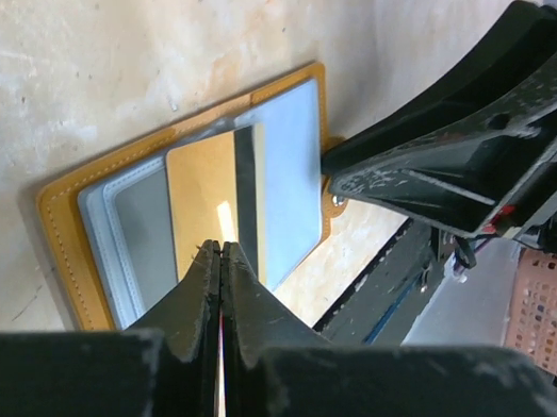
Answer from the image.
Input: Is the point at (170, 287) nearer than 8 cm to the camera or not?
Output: No.
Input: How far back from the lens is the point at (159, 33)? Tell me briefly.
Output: The point at (159, 33) has a depth from the camera of 15.4 cm.
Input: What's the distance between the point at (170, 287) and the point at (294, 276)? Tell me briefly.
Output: Between the point at (170, 287) and the point at (294, 276), the distance is 10.4 cm.
